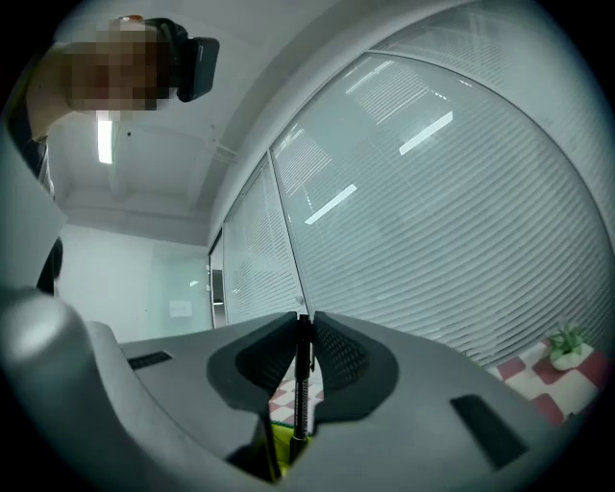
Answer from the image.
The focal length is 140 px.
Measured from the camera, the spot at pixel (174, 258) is 1.83m away.
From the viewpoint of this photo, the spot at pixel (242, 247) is 1.18m away.
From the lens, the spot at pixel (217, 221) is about 1.97m away.
